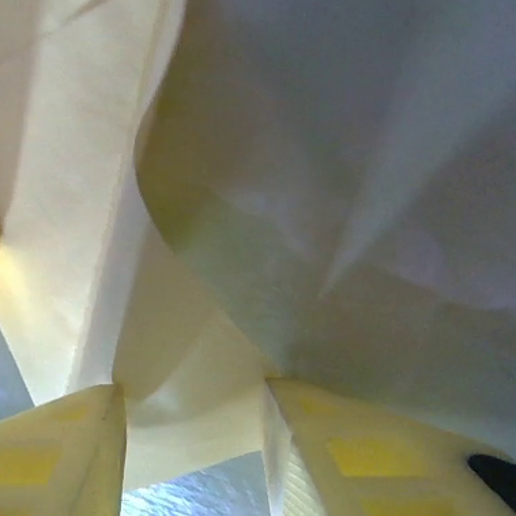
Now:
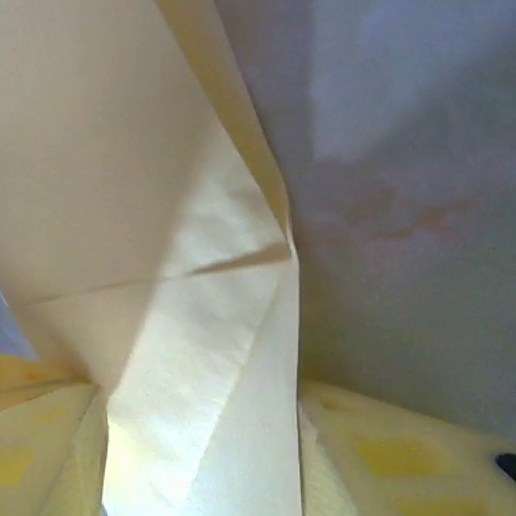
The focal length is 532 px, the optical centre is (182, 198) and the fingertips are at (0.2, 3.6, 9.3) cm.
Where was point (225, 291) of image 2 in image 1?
[106, 27]
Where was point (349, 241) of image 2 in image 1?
out of view
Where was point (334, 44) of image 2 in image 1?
out of view
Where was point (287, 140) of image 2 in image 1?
out of view
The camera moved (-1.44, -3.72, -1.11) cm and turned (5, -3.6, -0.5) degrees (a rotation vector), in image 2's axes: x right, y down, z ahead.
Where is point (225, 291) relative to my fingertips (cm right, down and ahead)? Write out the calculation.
Same point in image 1: (106, 27)
Lens distortion: small
Without the rotation = (106, 27) rotated by (-5, 3.6, 0.5) degrees = (143, 77)
Parallax in y = 77 − 291 = -214 px
Pixels from centre = 77 − 198 = -121 px
Depth = (focal length × move down − pixels from centre × move ahead) / parallax = (532 × (-3.72) − (-121) × (-1.11)) / (-214) = (-1979.04 − 134.31) / (-214) = -2113.35 / (-214) = 9.9 cm
Right of the camera = (x − centre x) × depth / focal length = (225 − 182) × 9.9 / 532 = 0.8 cm
Down from the camera = (y − centre y) × depth / focal length = (291 − 198) × 9.9 / 532 = 1.7 cm
Offset = (right, down, depth) − fingertips = (0.8, 1.7, 9.9) − (0.2, 3.6, 9.3) = (0.6, -1.9, 0.6) cm
Would closing now pinch that exact spot? maybe
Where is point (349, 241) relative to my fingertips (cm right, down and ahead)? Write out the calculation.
Same point in image 1: out of view, so can't triangulate
Depth by eye ≈ 8.1 cm
Right of the camera = (x − centre x) × depth / focal length = (349 − 182) × 8.1 / 532 = 2.5 cm
Down from the camera = (y − centre y) × depth / focal length = (241 − 198) × 8.1 / 532 = 0.7 cm
Offset = (right, down, depth) − fingertips = (2.5, 0.7, 8.1) − (0.2, 3.6, 9.3) = (2.3, -2.9, -1.2) cm
Would closing now pinch that exact spot? no
